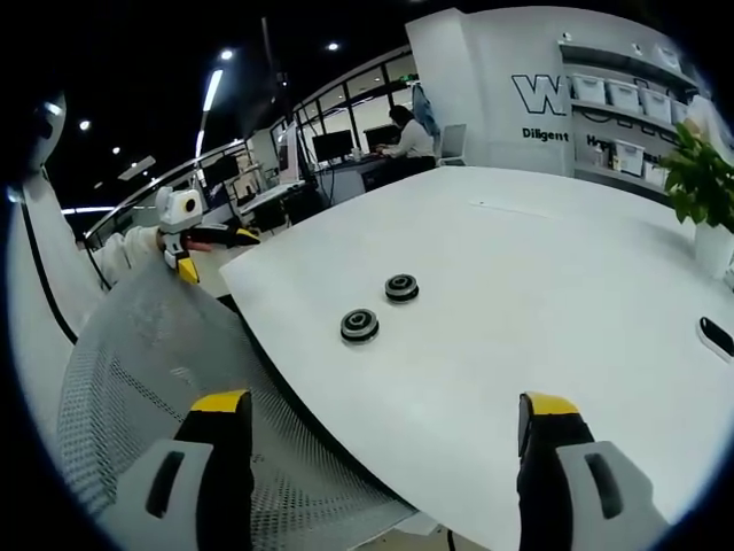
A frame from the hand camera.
Between pixel x=379, y=93 and pixel x=270, y=287, which is nearer the lens?
Pixel x=270, y=287

Distance of pixel x=380, y=130 from camera < 200 centimetres? True or false?
False

Is the camera closer to pixel x=391, y=206 than to pixel x=512, y=117? True or false?
True

Along the viewing direction, how far away is pixel x=440, y=109?
207 centimetres

If I drew a straight line from pixel x=479, y=305 to pixel x=512, y=117, how long would it be?
264 centimetres

Distance of pixel x=479, y=305 from the lens?
27 centimetres

What is the true 3D distance from pixel x=379, y=93 to pixel x=440, y=109?
185 centimetres

Can you estimate how far pixel x=270, y=287 is from pixel x=380, y=130?
363 centimetres

